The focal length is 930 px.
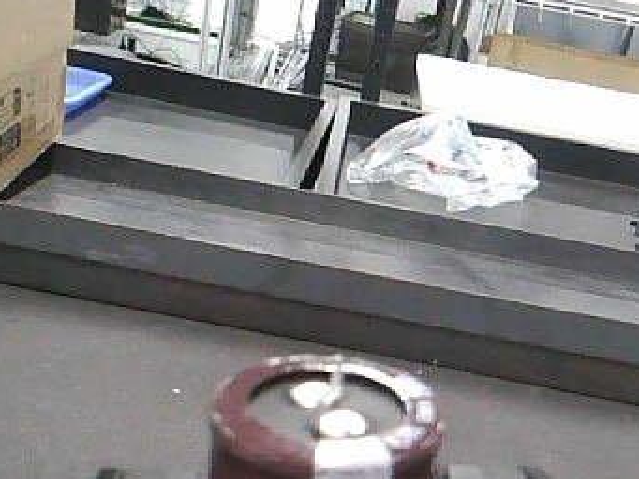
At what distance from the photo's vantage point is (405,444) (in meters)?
0.107

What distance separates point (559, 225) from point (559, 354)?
71.7cm

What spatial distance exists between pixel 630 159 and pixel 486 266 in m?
0.862

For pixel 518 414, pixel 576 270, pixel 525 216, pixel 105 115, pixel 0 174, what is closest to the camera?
pixel 518 414

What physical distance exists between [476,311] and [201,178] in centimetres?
40.3

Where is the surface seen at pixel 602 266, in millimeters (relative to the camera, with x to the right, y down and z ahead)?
(318, 31, 1045)

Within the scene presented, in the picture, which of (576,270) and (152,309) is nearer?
(152,309)

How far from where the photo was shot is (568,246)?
1043mm

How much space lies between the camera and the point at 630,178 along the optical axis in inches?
69.98

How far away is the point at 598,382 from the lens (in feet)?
2.642

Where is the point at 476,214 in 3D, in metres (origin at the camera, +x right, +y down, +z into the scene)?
(0.248, -0.039, 1.466)

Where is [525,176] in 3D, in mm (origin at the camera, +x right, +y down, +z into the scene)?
(341, -104, 1547)

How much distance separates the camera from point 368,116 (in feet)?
5.677

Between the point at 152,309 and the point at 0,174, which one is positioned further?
the point at 0,174

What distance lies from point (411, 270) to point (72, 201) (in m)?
0.371

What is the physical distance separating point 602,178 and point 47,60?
1.158m

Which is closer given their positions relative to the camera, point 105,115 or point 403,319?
point 403,319

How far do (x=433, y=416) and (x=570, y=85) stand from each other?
92.62 inches

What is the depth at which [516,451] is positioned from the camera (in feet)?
2.329

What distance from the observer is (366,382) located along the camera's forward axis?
0.119 metres

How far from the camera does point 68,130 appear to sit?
1.520 metres

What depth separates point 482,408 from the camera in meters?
0.758

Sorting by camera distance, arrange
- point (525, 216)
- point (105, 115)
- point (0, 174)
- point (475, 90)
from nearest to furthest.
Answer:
1. point (0, 174)
2. point (525, 216)
3. point (105, 115)
4. point (475, 90)
